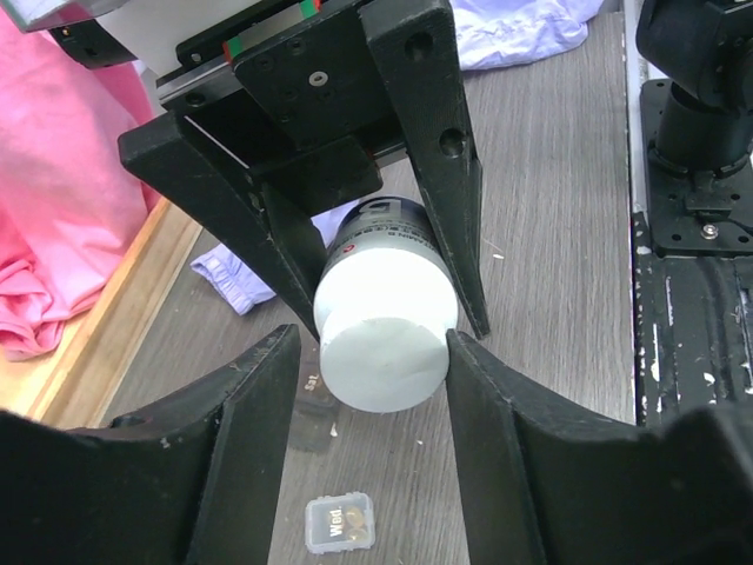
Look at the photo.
For the bottle, the width is 4.7 cm.
